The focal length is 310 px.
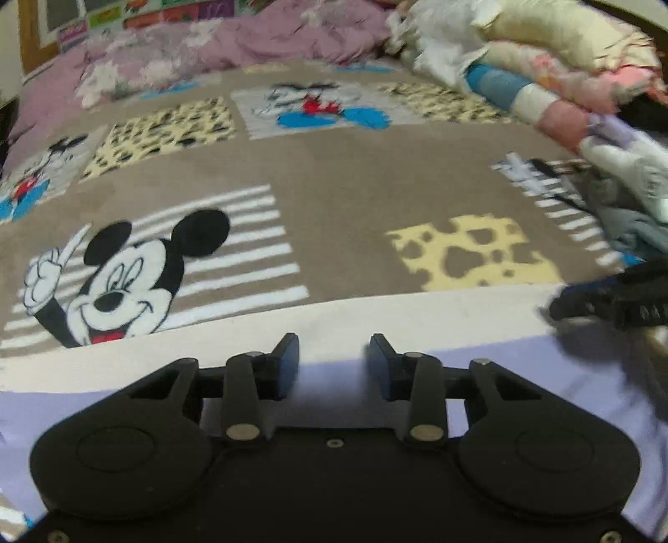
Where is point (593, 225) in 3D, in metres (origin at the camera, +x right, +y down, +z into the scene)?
(0.347, -0.058, 0.306)

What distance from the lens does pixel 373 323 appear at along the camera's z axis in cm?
19.7

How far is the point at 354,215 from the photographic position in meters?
0.279

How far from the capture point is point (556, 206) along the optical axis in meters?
0.328

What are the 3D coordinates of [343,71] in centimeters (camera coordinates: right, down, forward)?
(2.6, -58.7, 79.3)

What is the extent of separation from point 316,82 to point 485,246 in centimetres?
63.1

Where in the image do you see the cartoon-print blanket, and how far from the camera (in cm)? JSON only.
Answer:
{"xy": [355, 176], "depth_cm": 33.1}

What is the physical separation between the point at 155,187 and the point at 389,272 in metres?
0.284

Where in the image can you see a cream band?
(234, 342)

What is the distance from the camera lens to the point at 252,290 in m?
0.212

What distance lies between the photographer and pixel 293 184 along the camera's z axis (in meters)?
0.313

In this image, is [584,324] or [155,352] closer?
[155,352]

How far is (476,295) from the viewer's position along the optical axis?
21.9 centimetres

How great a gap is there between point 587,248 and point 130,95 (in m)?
1.206

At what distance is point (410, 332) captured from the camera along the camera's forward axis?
19.3 centimetres

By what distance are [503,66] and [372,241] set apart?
0.712 metres

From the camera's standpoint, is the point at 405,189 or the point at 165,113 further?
the point at 165,113

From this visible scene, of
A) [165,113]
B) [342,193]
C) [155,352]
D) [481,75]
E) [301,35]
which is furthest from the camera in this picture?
[301,35]

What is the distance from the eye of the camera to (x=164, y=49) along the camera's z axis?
0.790 meters
